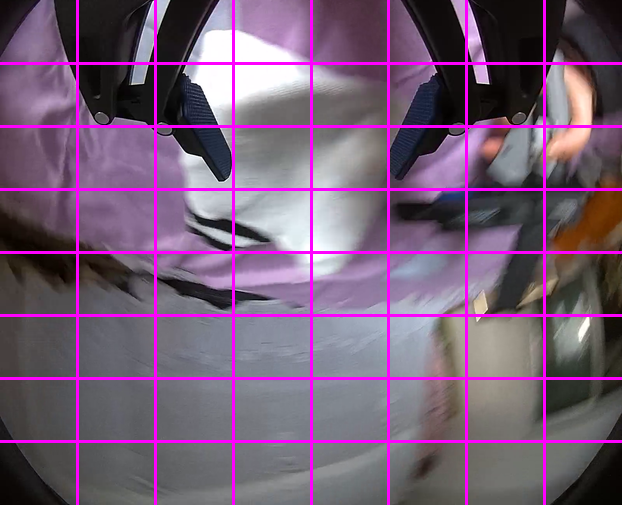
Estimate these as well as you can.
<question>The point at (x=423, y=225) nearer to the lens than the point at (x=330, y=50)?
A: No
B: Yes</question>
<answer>A</answer>
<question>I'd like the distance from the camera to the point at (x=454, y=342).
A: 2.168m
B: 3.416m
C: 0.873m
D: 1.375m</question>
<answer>D</answer>
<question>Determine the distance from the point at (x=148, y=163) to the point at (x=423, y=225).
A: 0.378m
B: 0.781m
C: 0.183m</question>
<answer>A</answer>
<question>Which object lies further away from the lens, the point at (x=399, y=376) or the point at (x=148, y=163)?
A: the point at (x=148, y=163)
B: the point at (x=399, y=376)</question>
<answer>B</answer>
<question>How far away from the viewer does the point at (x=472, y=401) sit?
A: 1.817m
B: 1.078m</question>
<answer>B</answer>
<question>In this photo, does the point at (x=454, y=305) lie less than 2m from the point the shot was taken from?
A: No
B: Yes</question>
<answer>B</answer>
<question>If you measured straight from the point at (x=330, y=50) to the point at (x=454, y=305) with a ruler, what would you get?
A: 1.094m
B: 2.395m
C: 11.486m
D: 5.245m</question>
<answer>A</answer>
